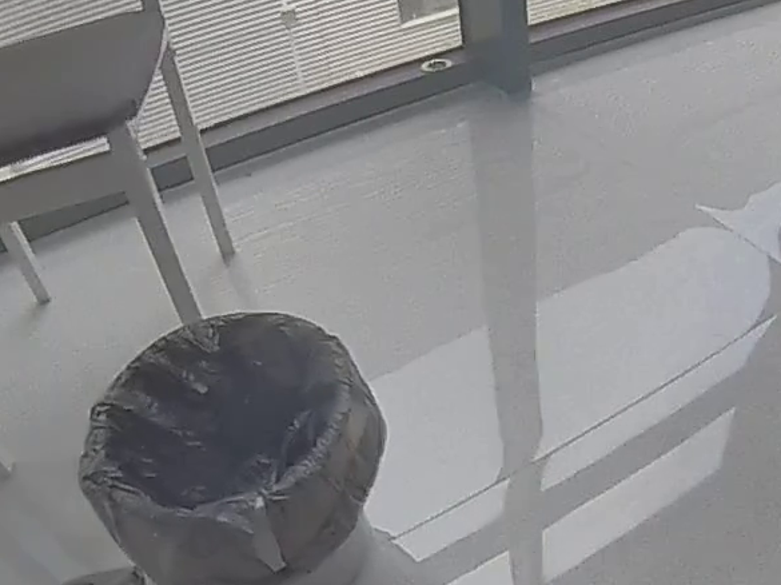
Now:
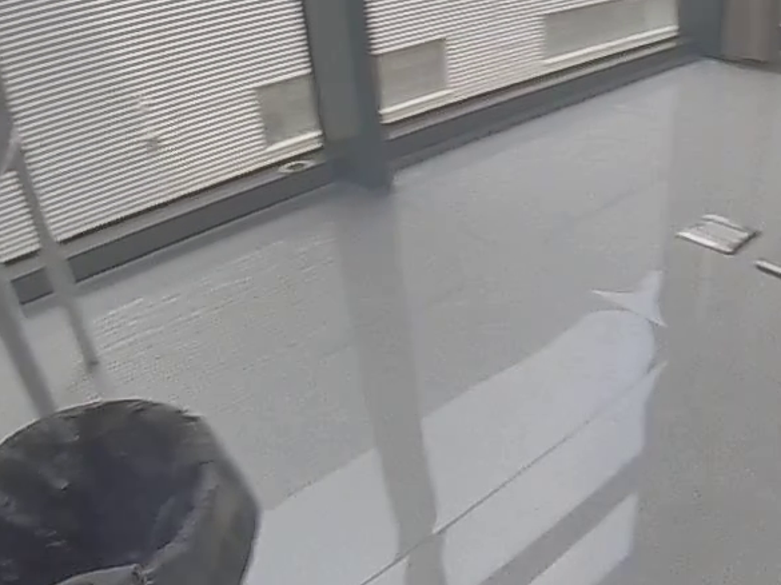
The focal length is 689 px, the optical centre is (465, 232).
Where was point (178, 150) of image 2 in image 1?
[312, 23]
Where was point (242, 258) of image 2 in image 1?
[375, 150]
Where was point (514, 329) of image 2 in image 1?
[640, 253]
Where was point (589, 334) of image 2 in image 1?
[714, 268]
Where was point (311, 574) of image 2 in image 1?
[422, 480]
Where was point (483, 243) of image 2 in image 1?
[617, 157]
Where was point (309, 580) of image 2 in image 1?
[419, 487]
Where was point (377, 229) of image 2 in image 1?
[512, 136]
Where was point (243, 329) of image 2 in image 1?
[373, 225]
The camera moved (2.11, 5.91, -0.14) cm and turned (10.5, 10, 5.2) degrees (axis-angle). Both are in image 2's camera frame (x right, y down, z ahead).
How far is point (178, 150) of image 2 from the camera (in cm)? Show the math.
In image 1: (312, 23)
Lens distortion: too large to triangulate
Estimated depth ≈ 137.7 cm
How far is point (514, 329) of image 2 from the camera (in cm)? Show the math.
In image 1: (640, 253)
Lens distortion: small
Corrected for the turn = (640, 253) rotated by (-10.5, -10, -5.2) degrees = (525, 369)
Parallax in y = 369 − 329 = 40 px
Pixels from centre = 369 − 232 = 137 px
Depth = (focal length × move down − pixels from centre × move ahead) ÷ parallax = (689 × 5.91 − 137 × (-0.14)) ÷ 40 = (4071.99 − (-19.18)) ÷ 40 = 4091.17 ÷ 40 = 102.3 cm
